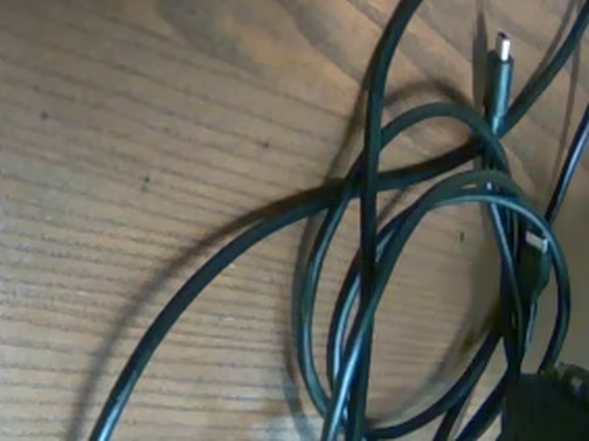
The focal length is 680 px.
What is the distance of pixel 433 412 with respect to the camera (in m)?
0.286

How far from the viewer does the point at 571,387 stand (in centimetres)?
9.5

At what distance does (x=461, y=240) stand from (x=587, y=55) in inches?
3.86

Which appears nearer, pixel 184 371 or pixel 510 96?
pixel 184 371

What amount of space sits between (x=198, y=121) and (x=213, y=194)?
21 mm

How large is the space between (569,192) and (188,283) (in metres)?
0.197

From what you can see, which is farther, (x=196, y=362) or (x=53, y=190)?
(x=196, y=362)

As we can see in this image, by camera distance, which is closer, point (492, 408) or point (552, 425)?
point (552, 425)

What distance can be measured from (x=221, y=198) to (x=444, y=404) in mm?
153

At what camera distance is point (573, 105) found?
0.293 m

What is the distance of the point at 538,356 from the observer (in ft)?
1.102

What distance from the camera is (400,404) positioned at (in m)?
0.273

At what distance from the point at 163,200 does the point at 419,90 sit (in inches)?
3.92

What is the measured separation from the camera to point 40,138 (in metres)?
0.146

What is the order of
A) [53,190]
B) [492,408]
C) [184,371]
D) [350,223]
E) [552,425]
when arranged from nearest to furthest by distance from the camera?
[552,425] → [53,190] → [184,371] → [350,223] → [492,408]

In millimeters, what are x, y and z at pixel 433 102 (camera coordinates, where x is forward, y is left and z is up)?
(230, -45, 39)

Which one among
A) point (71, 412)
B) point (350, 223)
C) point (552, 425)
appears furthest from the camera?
point (350, 223)

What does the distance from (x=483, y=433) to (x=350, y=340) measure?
12.8cm

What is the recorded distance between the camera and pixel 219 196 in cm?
18.5

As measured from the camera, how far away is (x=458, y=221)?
26.3 centimetres

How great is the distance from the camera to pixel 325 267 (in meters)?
0.222

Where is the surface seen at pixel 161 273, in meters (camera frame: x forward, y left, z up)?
(0.179, 0.036, -0.014)

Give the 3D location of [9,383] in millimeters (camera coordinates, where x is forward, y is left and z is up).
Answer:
(159, 69, -40)
